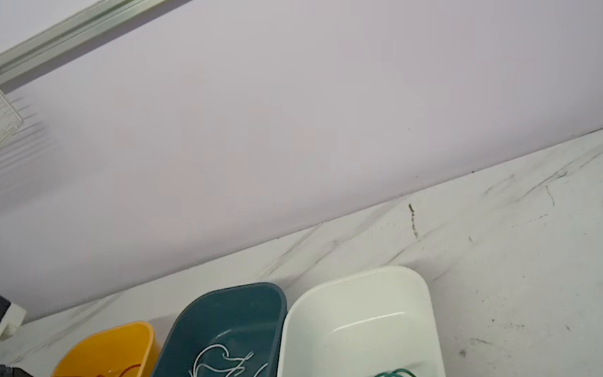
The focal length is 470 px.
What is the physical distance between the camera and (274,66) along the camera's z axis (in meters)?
0.640

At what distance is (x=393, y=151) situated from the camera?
0.700m

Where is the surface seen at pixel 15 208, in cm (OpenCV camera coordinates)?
(-48.4, 3.3, 80.2)

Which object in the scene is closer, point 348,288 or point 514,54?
point 348,288

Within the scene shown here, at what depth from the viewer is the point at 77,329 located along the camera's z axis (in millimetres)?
817

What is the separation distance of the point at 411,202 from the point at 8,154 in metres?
0.625

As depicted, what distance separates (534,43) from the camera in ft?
1.986

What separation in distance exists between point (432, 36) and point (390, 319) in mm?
337

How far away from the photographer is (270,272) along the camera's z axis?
707 millimetres

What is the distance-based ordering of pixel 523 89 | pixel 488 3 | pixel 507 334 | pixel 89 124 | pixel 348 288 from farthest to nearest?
pixel 89 124 → pixel 523 89 → pixel 488 3 → pixel 348 288 → pixel 507 334

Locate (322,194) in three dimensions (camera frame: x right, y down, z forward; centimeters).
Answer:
(3.4, 1.0, 74.9)

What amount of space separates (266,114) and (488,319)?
15.17 inches

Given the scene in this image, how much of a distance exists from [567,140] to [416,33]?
0.275m

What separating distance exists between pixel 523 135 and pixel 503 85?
85mm

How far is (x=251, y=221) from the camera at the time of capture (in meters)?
0.788

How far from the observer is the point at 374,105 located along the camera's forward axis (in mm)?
663

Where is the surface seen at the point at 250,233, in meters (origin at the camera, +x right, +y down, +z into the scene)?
(-0.086, 0.073, 0.804)

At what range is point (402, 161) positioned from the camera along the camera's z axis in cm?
70.9

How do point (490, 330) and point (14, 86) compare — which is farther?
point (14, 86)

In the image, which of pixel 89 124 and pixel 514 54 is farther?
pixel 89 124

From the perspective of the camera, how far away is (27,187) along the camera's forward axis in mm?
776

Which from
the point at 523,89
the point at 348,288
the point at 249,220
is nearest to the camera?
the point at 348,288

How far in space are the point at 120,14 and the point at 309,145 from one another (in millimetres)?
299
